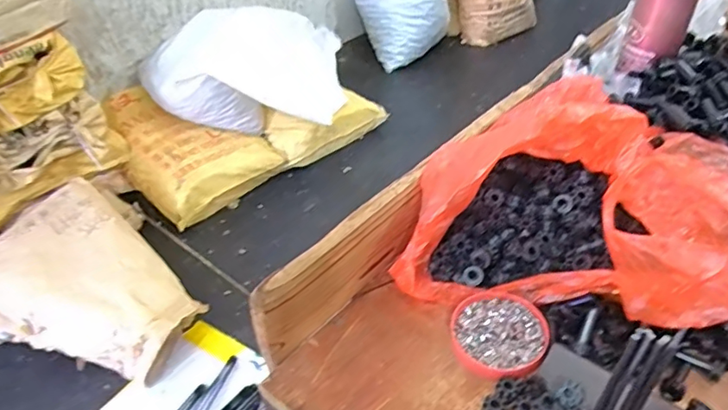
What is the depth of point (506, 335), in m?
0.448
